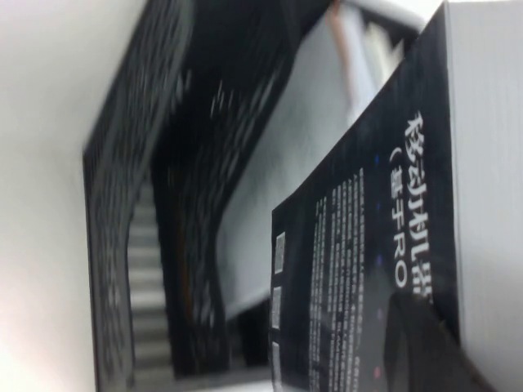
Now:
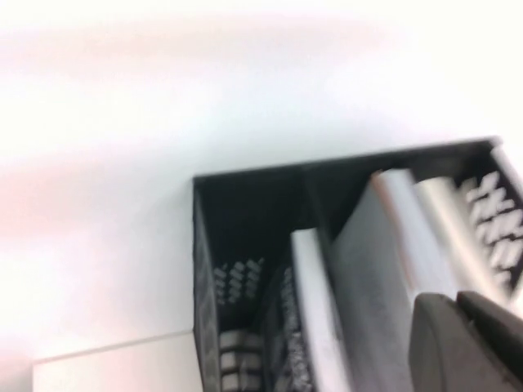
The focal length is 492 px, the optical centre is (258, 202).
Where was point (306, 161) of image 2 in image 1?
out of view
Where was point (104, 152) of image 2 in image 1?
out of view
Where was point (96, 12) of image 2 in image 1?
out of view
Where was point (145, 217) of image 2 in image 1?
out of view
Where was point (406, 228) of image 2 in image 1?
[354, 63]
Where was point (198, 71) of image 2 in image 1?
out of view
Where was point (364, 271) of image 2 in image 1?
[299, 103]
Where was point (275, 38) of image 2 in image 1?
out of view
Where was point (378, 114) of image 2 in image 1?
out of view
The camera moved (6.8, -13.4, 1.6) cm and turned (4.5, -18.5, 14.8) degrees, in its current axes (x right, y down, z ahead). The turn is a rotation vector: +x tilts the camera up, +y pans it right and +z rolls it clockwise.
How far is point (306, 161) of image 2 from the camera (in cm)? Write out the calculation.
In image 1: out of view, so can't triangulate
Estimated depth ≈ 36.5 cm
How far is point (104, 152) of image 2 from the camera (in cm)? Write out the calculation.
In image 1: out of view, so can't triangulate
Estimated depth ≈ 30.6 cm
